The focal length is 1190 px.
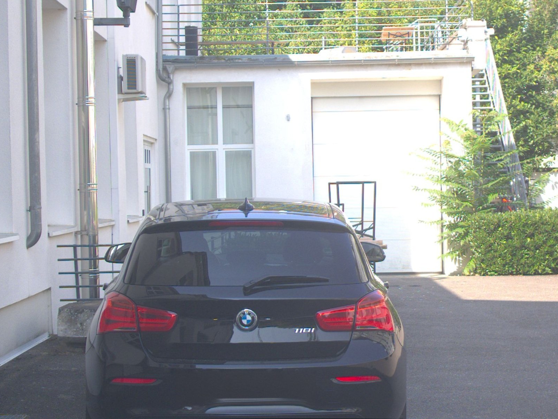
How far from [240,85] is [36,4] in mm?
11442

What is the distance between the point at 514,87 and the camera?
32.7 meters

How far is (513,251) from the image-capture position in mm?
19885

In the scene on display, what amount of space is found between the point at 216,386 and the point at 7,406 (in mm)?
2943

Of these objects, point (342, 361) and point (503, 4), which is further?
point (503, 4)

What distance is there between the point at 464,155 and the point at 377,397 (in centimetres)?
1620

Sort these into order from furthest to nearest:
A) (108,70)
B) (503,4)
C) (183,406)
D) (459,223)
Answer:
(503,4) → (459,223) → (108,70) → (183,406)

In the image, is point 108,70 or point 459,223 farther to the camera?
point 459,223

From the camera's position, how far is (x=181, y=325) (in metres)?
6.00

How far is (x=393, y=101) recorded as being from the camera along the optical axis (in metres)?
22.6

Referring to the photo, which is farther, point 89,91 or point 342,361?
point 89,91

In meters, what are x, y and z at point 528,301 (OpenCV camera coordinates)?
(3.27, 1.20, 15.64)

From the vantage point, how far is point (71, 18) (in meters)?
13.2

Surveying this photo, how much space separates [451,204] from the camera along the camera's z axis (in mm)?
22276

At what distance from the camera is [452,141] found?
73.0 feet

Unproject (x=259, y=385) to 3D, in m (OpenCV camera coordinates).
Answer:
(-0.10, 0.87, 5.97)

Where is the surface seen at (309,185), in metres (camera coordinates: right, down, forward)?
(0.55, -0.44, 21.98)

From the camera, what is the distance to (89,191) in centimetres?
1352

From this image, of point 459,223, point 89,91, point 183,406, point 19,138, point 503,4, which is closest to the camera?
point 183,406

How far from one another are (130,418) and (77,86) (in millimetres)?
7830

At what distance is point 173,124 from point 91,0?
28.2 feet

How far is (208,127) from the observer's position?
22728mm

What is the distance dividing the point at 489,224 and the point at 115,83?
7.28 metres
